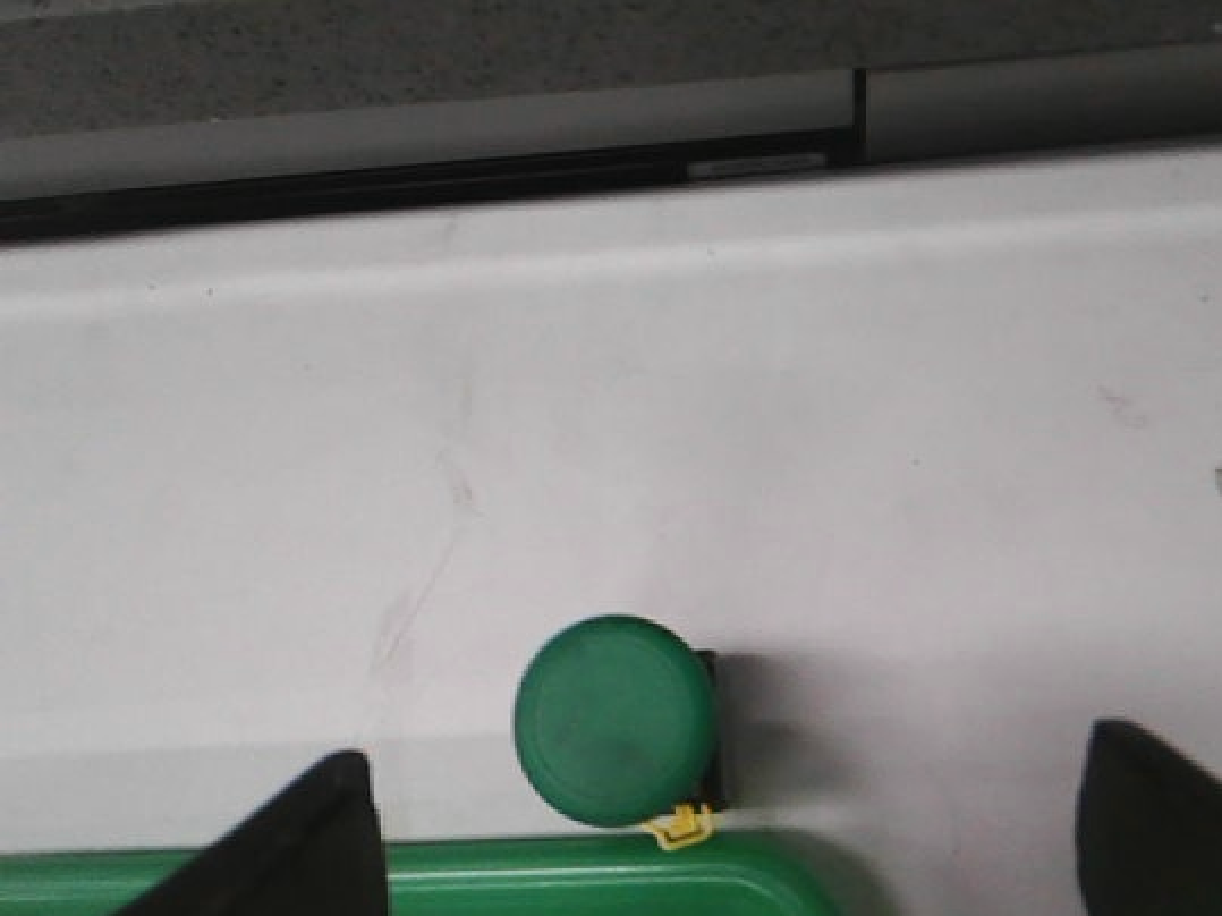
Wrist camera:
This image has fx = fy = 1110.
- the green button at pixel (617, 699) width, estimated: 37 millimeters
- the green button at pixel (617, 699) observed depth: 207 millimeters
